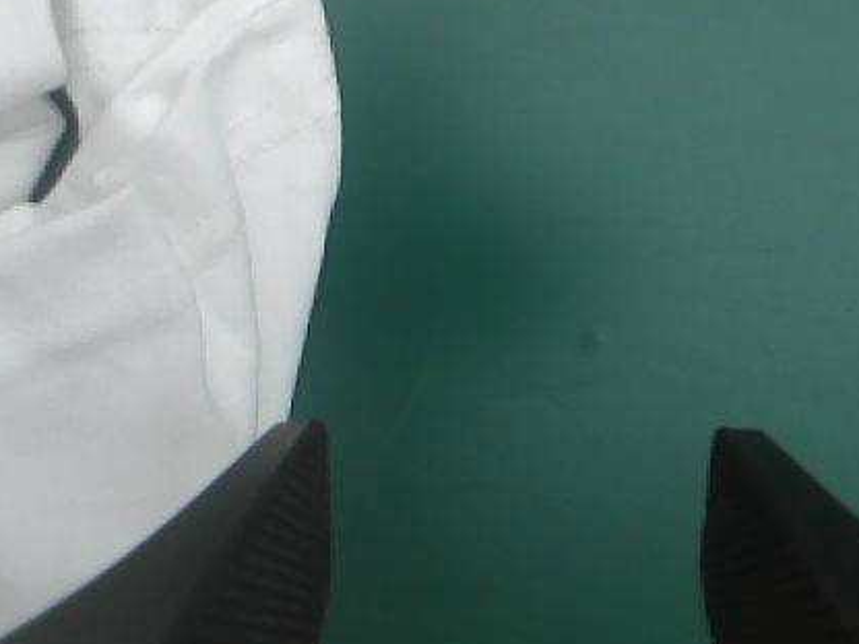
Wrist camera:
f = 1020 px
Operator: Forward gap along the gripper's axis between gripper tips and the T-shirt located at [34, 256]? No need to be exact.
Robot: Approx. 6 centimetres.
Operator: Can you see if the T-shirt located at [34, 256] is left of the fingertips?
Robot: yes
